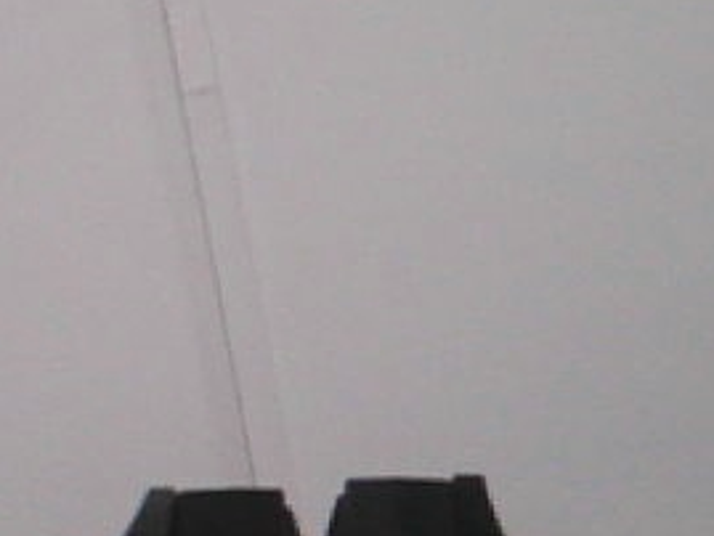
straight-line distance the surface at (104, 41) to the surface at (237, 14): 9 centimetres
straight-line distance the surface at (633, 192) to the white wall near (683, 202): 4 centimetres
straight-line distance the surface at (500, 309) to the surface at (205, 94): 25 centimetres
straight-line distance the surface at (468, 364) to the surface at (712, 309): 18 centimetres
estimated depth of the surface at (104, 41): 83 centimetres
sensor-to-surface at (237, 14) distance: 85 centimetres
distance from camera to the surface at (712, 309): 93 centimetres
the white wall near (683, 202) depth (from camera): 92 centimetres
